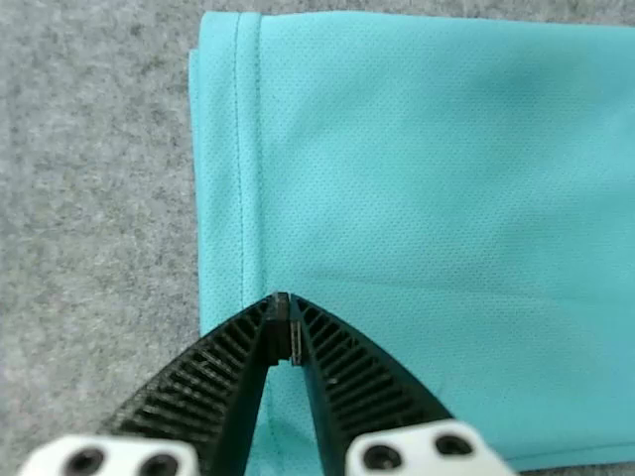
is the spot at pixel 120,277 closer than 10 inches to the camera
Format: JSON
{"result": true}
Tell me which of the spot at pixel 179,430 and the spot at pixel 265,241 sits nearer to the lens. Format: JSON
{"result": "spot at pixel 179,430"}
how far away is the spot at pixel 200,92 from the camera in this shot
Use inches. Format: JSON
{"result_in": 5.7}
Depth reading at the spot at pixel 121,319 (inches)? Format: JSON
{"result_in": 5.9}
What's the z-distance of the spot at pixel 582,98 from the camera (inches)? Format: JSON
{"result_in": 5.9}
distance from camera to the spot at pixel 157,166 (inches)? Format: JSON
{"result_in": 6.1}
